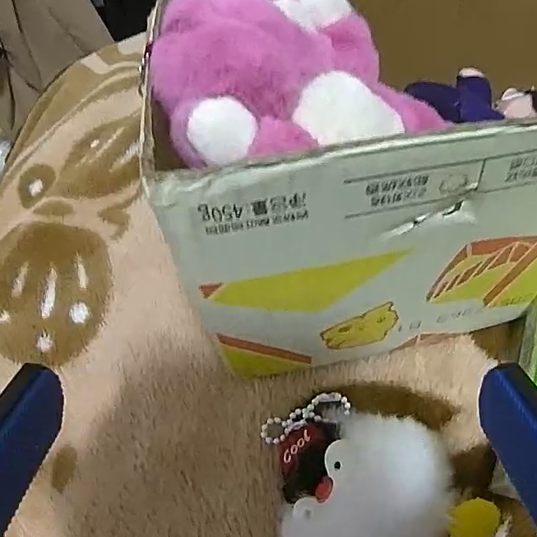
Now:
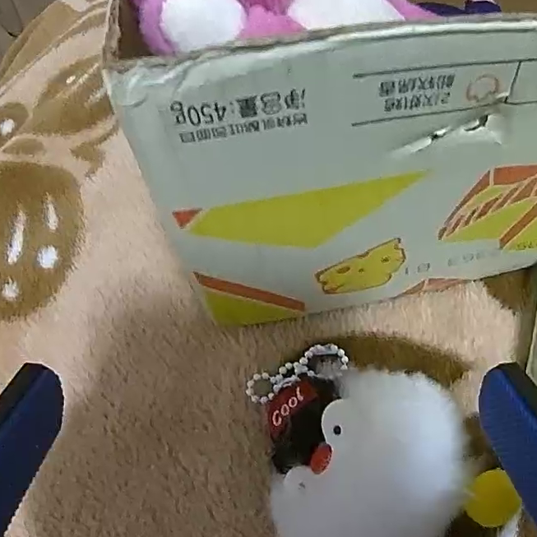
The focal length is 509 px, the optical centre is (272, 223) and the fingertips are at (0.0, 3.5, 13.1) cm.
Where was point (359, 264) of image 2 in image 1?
[358, 324]
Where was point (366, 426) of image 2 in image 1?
[362, 462]
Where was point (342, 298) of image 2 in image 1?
[345, 352]
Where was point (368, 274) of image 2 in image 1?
[367, 332]
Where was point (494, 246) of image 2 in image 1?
[478, 304]
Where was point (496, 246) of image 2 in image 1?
[480, 304]
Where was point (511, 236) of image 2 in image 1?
[493, 295]
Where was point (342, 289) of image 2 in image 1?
[344, 345]
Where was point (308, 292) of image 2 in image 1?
[314, 348]
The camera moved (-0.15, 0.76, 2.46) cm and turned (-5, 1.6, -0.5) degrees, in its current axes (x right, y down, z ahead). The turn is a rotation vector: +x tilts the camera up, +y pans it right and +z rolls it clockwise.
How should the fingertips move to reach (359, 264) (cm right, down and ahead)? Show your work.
Match in image 1: (358, 324)
Lens distortion: small
Without the rotation = (358, 324) rotated by (5, -1.6, 0.5) degrees = (342, 279)
Shift in x = 342 - 359 = -17 px
Pixels from centre = 342 - 272 = 70 px
Depth = (focal length * move right - pixels from centre * move ahead) / shift = (509 * (-0.15) - 70 * 2.46) / (-17) = (-76.35 - 172.2) / (-17) = -248.55 / (-17) = 14.6 cm
Right of the camera = (x - centre x) * depth / focal length = (359 - 272) * 14.6 / 509 = 2.5 cm
Down from the camera = (y - centre y) * depth / focal length = (264 - 223) * 14.6 / 509 = 1.2 cm
Offset = (right, down, depth) - fingertips = (2.5, 1.2, 14.6) - (0.0, 3.5, 13.1) = (2.5, -2.3, 1.5) cm
Between the fingers? no
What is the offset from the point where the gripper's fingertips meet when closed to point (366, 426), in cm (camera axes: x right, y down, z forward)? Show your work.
Match in image 1: (362, 462)
Lens distortion: too large to triangulate
Estimated depth ~ 11.9 cm
Right of the camera ~ 2.4 cm
Down from the camera ~ 5.1 cm
Offset = (right, down, depth) - fingertips = (2.4, 5.1, 11.9) - (0.0, 3.5, 13.1) = (2.4, 1.6, -1.2) cm
Between the fingers? maybe
